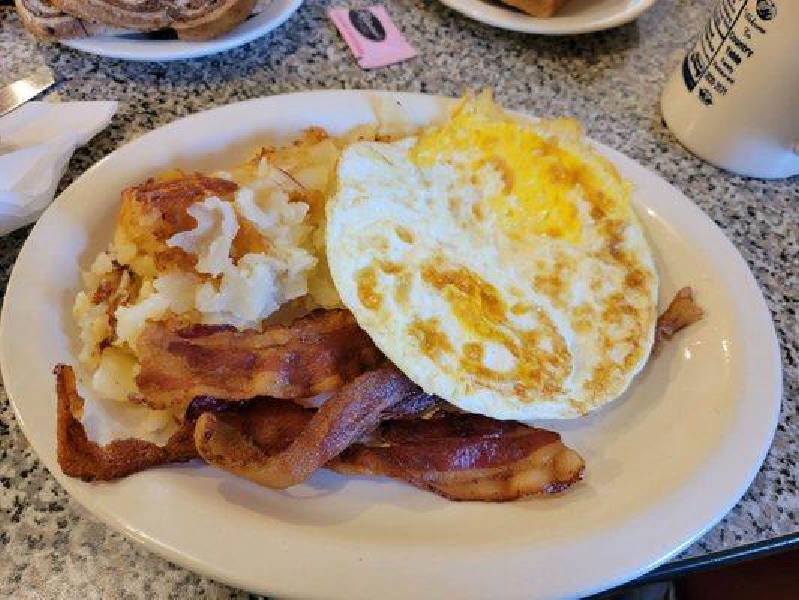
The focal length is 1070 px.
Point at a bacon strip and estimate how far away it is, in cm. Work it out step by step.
Location: (466, 459)
Opposite edges: (332, 462), (583, 465)
Size in the image = √((583 − 332)² + (465 − 462)²) = 251 px
Real size ≈ 8.6 cm
Distance from the camera = focal length × real size ÷ size in the image = 1070 × 8.6 ÷ 251 = 36.7 cm
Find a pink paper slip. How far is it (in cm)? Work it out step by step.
Location: (372, 36)
Opposite edges: (332, 9), (406, 59)
Size in the image = √((406 − 332)² + (59 − 9)²) = 89 px
Real size ≈ 4.7 cm
Distance from the camera = focal length × real size ÷ size in the image = 1070 × 4.7 ÷ 89 = 56.5 cm
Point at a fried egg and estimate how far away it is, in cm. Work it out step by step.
Location: (495, 263)
Opposite edges: (342, 155), (639, 368)
Size in the image = √((639 − 342)² + (368 − 155)²) = 365 px
Real size ≈ 13.5 cm
Distance from the camera = focal length × real size ÷ size in the image = 1070 × 13.5 ÷ 365 = 39.6 cm
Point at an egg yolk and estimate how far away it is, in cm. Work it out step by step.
Location: (516, 168)
Opposite edges: (430, 128), (603, 213)
Size in the image = √((603 − 430)² + (213 − 128)²) = 193 px
Real size ≈ 7.6 cm
Distance from the camera = focal length × real size ÷ size in the image = 1070 × 7.6 ÷ 193 = 42.1 cm
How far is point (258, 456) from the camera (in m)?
0.352
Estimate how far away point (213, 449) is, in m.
0.341
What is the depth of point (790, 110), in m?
0.472
